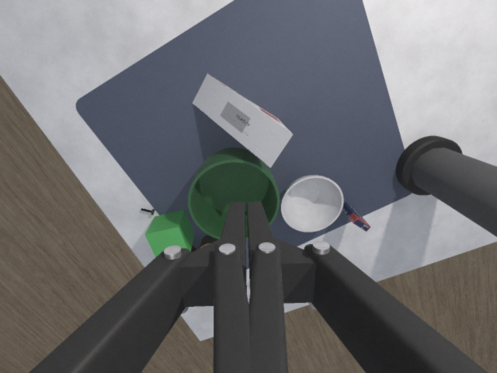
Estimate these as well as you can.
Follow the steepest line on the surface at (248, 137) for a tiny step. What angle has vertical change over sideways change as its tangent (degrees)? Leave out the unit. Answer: 42
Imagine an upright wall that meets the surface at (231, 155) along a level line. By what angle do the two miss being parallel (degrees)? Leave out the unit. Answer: 2
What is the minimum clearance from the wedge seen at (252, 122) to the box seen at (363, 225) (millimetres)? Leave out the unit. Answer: 158
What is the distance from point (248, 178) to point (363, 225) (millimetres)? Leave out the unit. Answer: 179
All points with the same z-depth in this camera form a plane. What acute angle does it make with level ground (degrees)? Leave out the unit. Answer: 24
